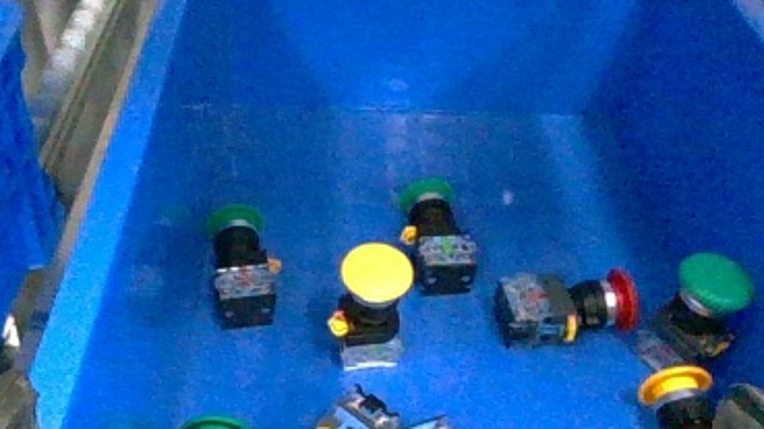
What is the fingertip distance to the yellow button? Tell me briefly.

387 mm away.

